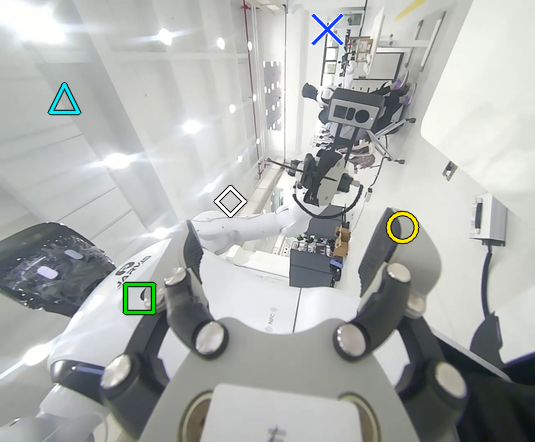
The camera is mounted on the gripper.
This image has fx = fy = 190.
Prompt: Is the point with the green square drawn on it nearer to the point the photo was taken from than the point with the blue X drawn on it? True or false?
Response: true

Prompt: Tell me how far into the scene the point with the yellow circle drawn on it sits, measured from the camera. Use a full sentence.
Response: In this image, the depth of the point with the yellow circle drawn on it is roughly 0.08 metres.

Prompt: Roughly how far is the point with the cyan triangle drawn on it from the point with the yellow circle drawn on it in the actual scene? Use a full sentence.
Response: Going straight from the point with the cyan triangle drawn on it to the point with the yellow circle drawn on it covers 4.82 metres.

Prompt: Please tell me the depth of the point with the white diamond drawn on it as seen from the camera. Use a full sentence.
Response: The depth of the point with the white diamond drawn on it is 6.72 metres.

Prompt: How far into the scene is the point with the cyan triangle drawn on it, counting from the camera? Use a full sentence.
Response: The distance between the camera and the point with the cyan triangle drawn on it comes out to 2.91 metres.

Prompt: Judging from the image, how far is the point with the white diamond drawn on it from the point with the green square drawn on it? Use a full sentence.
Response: The distance separating the point with the white diamond drawn on it and the point with the green square drawn on it is roughly 6.61 metres.

